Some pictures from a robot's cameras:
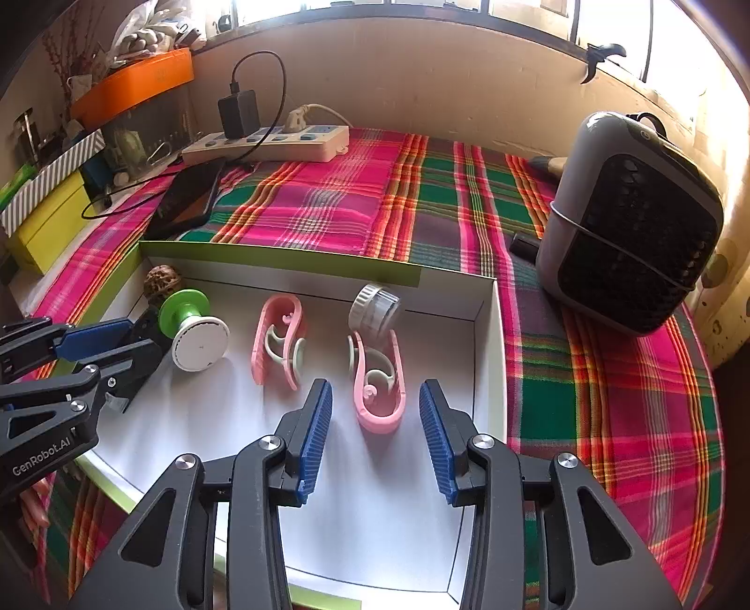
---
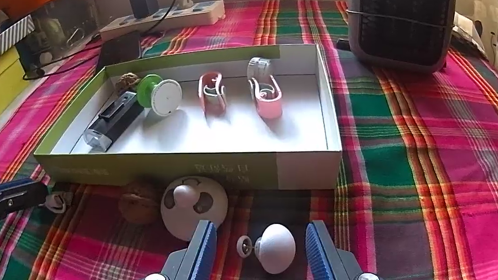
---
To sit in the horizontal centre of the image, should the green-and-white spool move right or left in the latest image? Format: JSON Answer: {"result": "right"}
